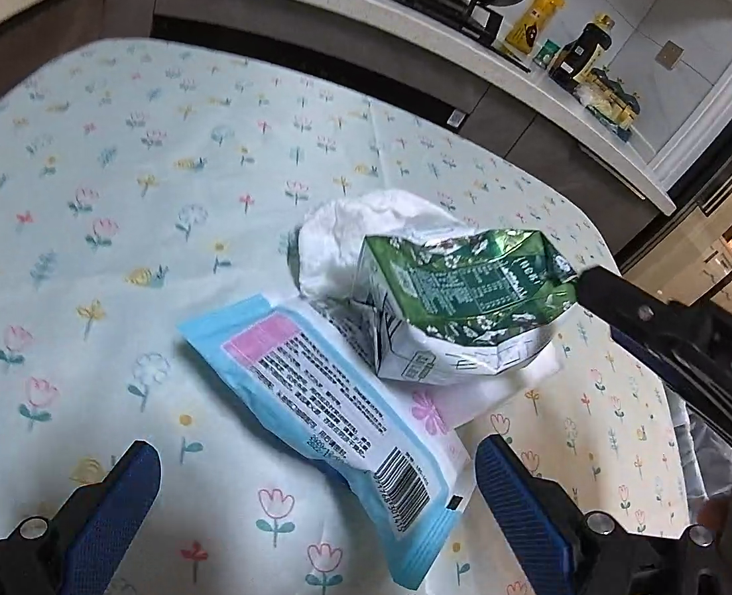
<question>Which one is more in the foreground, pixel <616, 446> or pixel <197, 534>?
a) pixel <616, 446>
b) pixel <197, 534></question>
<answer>b</answer>
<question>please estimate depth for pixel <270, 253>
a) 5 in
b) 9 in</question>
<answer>b</answer>
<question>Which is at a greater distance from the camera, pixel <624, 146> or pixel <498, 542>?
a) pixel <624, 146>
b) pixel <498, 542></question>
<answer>a</answer>
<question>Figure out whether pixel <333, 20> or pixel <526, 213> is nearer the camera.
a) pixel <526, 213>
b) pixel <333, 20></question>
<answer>a</answer>
